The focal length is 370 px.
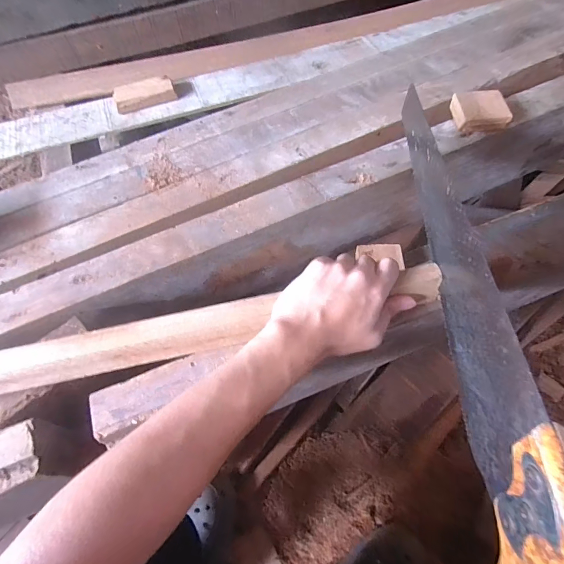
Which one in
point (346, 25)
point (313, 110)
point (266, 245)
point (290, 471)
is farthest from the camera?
point (346, 25)

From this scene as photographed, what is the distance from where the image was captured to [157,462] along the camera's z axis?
22.8 centimetres

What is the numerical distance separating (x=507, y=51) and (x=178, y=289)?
618 mm

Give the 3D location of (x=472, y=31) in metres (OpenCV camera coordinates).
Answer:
(0.321, -0.421, 0.621)

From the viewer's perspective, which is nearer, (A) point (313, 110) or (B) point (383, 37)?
(A) point (313, 110)

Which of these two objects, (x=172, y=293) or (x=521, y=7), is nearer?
(x=172, y=293)

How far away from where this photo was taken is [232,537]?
633mm

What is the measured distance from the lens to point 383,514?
61.8cm

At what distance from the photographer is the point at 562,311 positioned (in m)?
0.751

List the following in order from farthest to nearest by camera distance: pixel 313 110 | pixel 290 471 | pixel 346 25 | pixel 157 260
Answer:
pixel 346 25, pixel 290 471, pixel 313 110, pixel 157 260

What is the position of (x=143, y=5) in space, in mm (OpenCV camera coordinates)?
(-322, -643, 856)

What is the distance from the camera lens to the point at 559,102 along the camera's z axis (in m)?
0.508

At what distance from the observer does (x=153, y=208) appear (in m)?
0.459

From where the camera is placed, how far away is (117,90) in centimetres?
77.8

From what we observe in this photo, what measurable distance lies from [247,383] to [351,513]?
0.491m

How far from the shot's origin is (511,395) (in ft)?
0.795

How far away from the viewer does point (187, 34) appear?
3.076ft

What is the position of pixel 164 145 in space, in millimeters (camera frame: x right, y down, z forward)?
(-166, -194, 523)

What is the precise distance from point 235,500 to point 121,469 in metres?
0.515

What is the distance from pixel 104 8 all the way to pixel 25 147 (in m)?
0.369

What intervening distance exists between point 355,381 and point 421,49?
58.6cm

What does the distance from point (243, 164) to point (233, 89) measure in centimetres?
41.6

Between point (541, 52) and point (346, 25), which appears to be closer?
point (541, 52)
